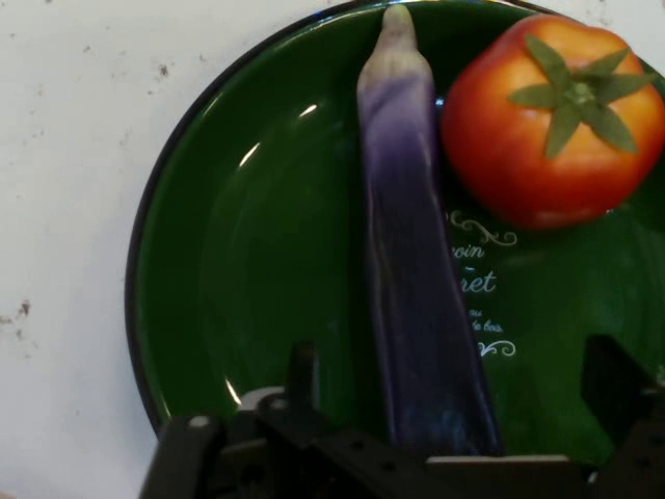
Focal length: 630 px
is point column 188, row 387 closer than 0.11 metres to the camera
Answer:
no
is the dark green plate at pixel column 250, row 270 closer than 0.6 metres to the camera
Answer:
yes
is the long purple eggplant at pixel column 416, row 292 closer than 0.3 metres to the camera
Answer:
yes
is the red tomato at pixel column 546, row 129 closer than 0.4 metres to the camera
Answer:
yes
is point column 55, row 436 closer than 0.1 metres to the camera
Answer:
no
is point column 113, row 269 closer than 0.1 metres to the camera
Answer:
no
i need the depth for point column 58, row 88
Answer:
I'd estimate 0.275 metres.
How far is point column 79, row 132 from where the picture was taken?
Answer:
Roughly 0.270 metres from the viewpoint.
